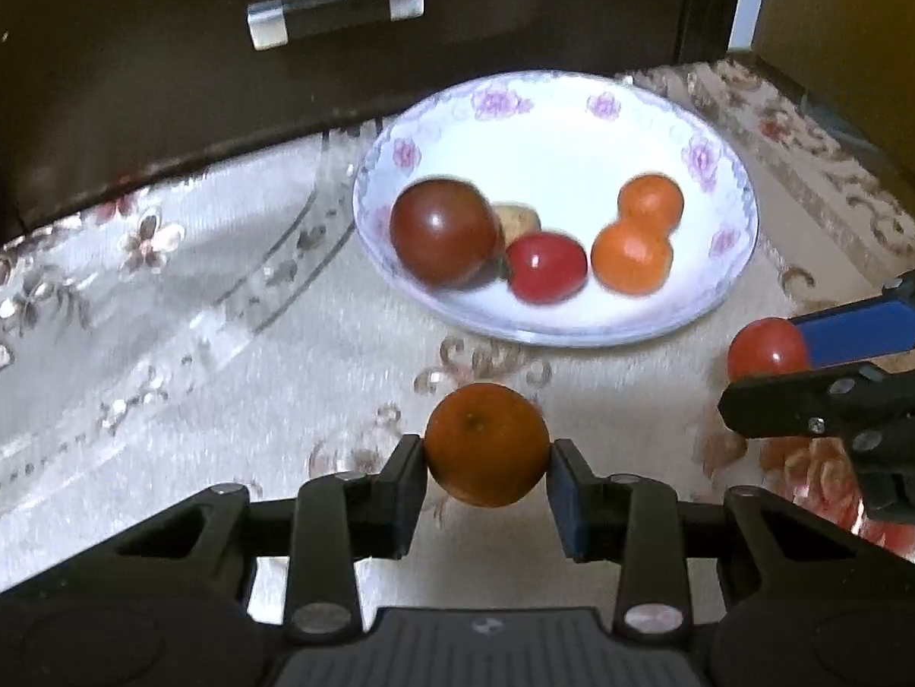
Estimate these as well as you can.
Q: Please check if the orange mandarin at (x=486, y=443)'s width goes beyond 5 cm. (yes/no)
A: no
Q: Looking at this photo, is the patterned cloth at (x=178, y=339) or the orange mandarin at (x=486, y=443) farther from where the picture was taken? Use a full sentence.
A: In terms of distance to the camera, between the patterned cloth at (x=178, y=339) and the orange mandarin at (x=486, y=443) the larger belongs to the patterned cloth.
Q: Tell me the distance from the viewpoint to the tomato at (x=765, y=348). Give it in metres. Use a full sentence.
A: Along the camera's viewing axis, the tomato at (x=765, y=348) is 0.160 m out.
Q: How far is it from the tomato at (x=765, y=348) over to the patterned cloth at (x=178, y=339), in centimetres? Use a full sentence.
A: The straight-line distance between the tomato at (x=765, y=348) and the patterned cloth at (x=178, y=339) is 23.4 cm.
